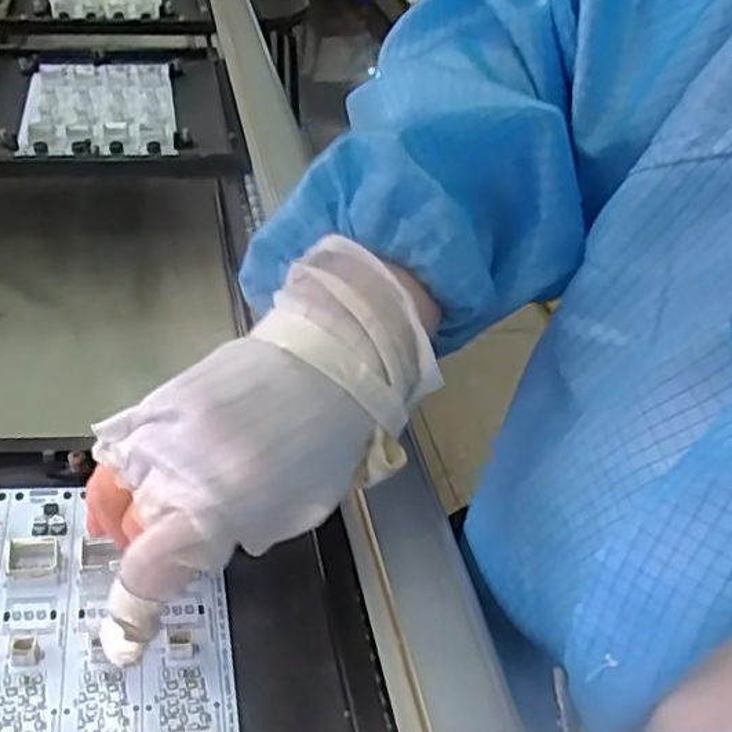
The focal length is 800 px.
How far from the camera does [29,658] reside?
11.02 inches

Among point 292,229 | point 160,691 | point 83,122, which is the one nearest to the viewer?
point 160,691

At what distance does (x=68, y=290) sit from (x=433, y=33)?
400mm

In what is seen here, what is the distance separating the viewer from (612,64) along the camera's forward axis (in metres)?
0.35

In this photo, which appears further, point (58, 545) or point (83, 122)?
point (83, 122)

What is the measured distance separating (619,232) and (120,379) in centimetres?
42.6

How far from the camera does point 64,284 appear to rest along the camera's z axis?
667 millimetres

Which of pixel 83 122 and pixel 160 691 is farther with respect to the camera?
pixel 83 122

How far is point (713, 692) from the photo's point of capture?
231mm

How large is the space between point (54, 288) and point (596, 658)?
554 mm

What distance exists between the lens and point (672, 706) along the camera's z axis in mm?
239

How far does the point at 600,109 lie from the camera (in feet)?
1.15

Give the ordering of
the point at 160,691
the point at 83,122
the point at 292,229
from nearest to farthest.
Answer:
the point at 160,691 < the point at 292,229 < the point at 83,122

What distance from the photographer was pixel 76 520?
1.100ft

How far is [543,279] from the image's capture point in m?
0.34

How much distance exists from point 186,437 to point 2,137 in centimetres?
45.4

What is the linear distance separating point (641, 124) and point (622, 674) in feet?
0.66

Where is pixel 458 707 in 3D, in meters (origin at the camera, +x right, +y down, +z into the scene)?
(0.035, 0.141, 0.330)

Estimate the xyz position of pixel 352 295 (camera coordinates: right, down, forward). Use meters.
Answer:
(-0.008, -0.025, 0.302)

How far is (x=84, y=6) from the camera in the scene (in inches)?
34.81

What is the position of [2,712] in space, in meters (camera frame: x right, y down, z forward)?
(-0.132, 0.126, 0.263)

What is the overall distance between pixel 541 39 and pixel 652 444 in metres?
0.18
